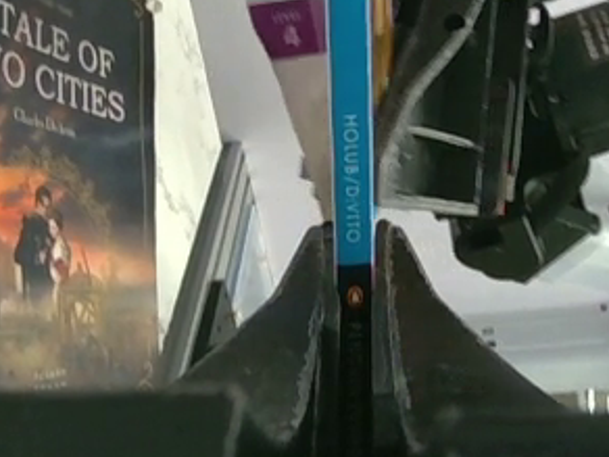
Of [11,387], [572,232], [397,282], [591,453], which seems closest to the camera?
[591,453]

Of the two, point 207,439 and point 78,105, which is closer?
point 207,439

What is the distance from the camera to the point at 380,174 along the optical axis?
0.229 metres

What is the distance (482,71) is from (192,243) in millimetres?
418

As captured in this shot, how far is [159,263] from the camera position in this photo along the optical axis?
1.850ft

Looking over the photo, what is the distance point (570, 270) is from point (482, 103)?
7.69 inches

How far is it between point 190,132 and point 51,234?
0.350 meters

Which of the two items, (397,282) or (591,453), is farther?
(397,282)

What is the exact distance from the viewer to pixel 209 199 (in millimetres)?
745

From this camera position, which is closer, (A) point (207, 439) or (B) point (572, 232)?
(A) point (207, 439)

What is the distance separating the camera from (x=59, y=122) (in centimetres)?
34.1

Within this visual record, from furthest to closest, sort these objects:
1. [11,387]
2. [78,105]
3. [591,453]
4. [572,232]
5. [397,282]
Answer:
[572,232] → [78,105] → [11,387] → [397,282] → [591,453]

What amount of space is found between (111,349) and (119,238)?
4.8 centimetres

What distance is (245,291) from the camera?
2.617ft

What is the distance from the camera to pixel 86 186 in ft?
1.164

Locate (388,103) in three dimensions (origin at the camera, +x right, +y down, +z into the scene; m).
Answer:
(0.025, -0.037, 0.236)

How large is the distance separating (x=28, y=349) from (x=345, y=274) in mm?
230

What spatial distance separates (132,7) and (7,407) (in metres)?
0.383

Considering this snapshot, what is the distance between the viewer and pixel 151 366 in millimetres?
384

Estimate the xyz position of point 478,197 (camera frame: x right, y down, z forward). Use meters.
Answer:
(0.061, -0.011, 0.282)

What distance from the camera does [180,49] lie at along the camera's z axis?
65.9cm

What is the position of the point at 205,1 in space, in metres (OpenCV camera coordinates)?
(-0.091, -0.210, 0.746)

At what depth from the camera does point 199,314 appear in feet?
2.097
